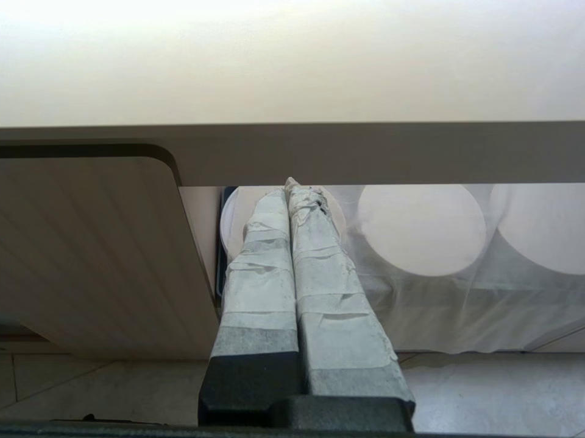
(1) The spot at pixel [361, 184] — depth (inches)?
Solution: 16.6 inches
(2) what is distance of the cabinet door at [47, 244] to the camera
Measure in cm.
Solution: 46.5 centimetres
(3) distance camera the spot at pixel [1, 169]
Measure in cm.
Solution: 34.2 centimetres
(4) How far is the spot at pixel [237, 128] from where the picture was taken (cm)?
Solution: 32.1 centimetres
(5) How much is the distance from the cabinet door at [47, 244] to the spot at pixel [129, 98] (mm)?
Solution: 260 millimetres
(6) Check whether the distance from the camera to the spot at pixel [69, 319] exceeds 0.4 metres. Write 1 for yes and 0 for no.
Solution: 1
